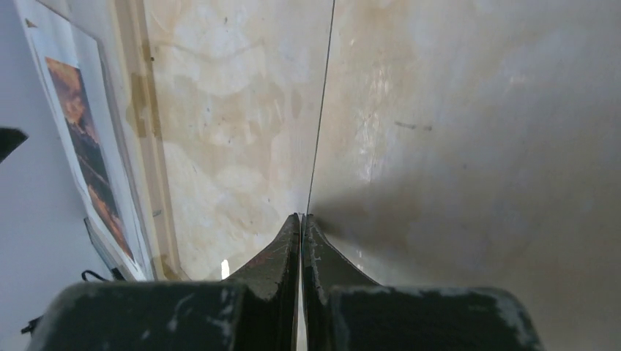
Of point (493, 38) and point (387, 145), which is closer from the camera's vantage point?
point (493, 38)

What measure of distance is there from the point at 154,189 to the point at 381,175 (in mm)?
252

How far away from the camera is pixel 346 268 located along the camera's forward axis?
0.085 meters

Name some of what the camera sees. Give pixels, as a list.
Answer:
- thin clear sheet (323, 110)

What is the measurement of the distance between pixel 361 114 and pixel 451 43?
3.7cm

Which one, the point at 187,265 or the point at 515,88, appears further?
the point at 187,265

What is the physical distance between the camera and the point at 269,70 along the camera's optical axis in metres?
0.139

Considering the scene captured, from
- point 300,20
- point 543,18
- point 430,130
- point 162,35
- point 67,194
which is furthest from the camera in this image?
point 67,194

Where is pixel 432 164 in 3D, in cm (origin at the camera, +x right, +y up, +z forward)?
(3.8, 0.4, 10.0)

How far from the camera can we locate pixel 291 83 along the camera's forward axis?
132 millimetres

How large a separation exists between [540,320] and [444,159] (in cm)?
5.4

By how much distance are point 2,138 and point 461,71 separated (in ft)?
1.393

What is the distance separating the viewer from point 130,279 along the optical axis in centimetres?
57.3

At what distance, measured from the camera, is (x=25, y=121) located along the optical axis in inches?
24.94

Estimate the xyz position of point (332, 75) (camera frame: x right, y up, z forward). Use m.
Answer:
(0.008, 0.038, 0.116)

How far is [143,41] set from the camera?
8.64 inches

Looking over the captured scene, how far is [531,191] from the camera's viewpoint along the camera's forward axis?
0.083 meters

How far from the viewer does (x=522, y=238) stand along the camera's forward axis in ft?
0.288
